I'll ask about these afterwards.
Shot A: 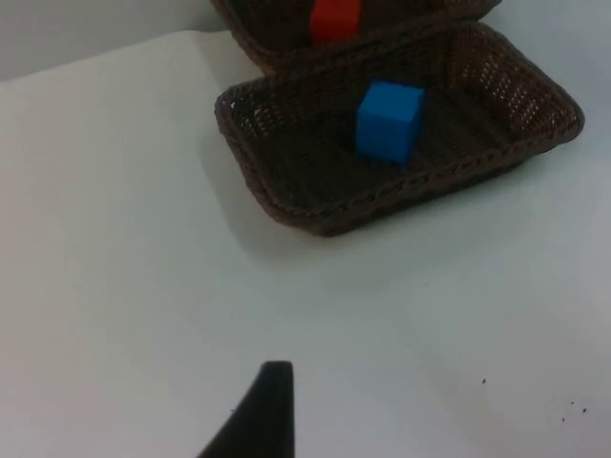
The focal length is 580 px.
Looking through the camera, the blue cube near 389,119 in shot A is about fifty-two centimetres away.
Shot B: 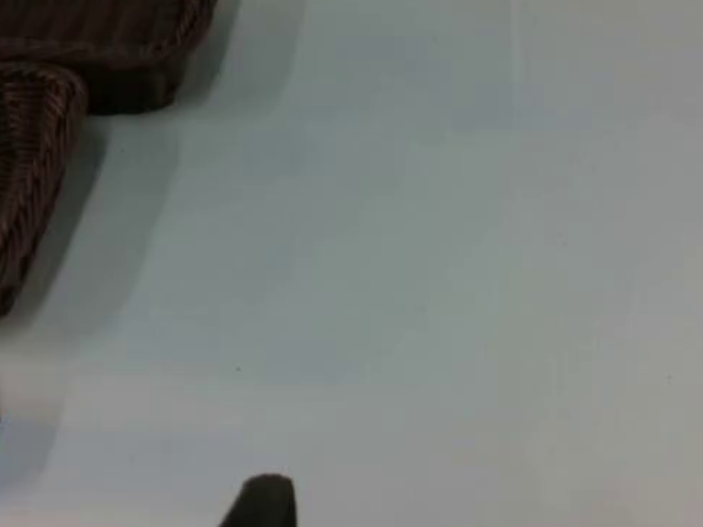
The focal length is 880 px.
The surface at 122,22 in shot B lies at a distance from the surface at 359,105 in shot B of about nineteen centimetres.
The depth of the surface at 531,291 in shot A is forty-seven centimetres.
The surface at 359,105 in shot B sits sixty-two centimetres from the camera.
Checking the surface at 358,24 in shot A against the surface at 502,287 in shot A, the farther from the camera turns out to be the surface at 358,24 in shot A.
